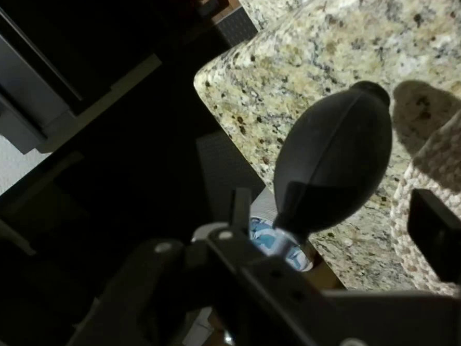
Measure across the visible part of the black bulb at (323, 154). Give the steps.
Actual span: about 4.8 cm
Edge pixels: (288, 134), (378, 185)
Span in the image = sqrt((378 - 288)^2 + (185 - 134)^2) = 103 px
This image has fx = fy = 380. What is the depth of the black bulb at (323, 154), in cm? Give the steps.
Distance from the camera = focal length * actual span / span in the image = 380 * 4.8 / 103 = 17.7 cm
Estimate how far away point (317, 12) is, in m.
0.231
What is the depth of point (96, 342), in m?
0.079
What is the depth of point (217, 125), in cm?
199.3
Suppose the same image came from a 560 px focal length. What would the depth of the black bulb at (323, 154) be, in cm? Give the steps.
Distance from the camera = focal length * actual span / span in the image = 560 * 4.8 / 103 = 26.1 cm
